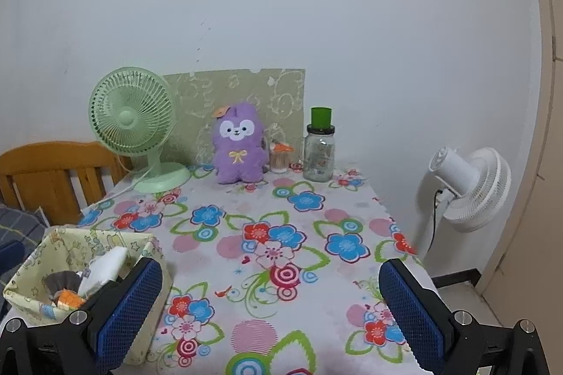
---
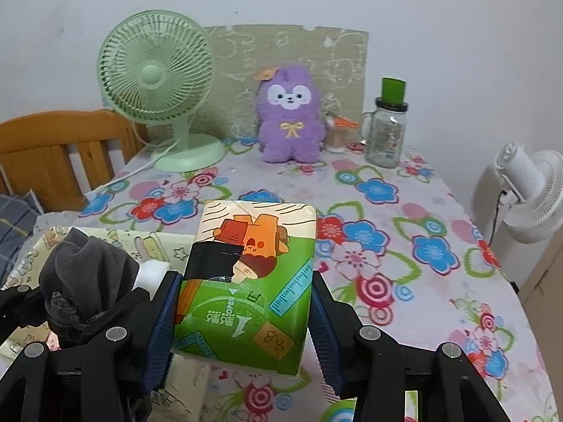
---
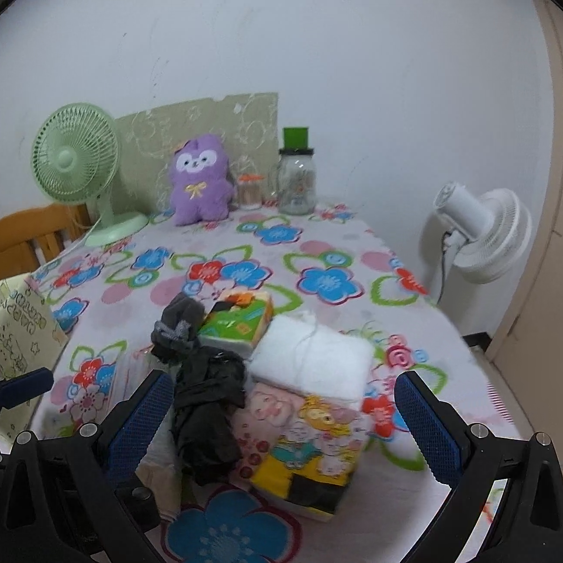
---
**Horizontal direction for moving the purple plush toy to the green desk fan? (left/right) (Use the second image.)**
left

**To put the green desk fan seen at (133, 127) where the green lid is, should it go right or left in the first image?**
right

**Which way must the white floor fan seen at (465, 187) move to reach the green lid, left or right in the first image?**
left

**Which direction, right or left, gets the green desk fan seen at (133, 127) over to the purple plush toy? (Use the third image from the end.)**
right

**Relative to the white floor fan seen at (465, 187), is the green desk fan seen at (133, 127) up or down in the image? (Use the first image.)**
up

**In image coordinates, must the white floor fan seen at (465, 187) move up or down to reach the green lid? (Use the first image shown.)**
up

